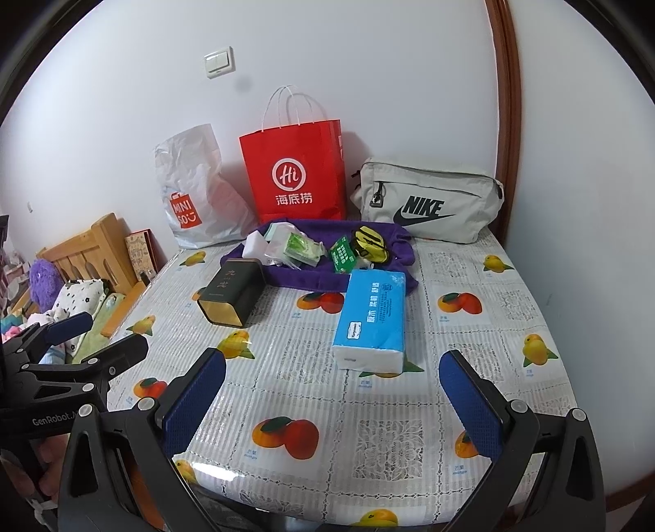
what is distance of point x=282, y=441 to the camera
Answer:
The depth is 253 millimeters.
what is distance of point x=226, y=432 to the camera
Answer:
The depth is 261 millimeters.
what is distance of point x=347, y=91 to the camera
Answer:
The depth is 527 millimeters.
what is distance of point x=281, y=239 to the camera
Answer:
The depth is 533 millimeters.
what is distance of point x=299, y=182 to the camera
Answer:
The depth is 571 millimeters.
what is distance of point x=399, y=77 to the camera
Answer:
The depth is 487 millimeters.
